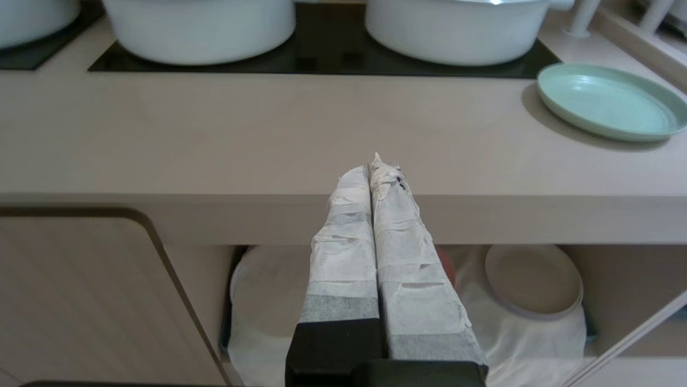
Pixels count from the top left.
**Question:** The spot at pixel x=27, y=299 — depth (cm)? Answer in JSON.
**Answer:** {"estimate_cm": 50.8}

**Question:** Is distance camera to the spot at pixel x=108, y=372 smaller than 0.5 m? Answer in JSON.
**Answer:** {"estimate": false}

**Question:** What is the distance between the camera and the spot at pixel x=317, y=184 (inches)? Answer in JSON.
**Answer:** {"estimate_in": 16.0}

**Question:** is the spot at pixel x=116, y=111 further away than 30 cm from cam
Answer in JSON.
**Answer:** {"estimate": true}

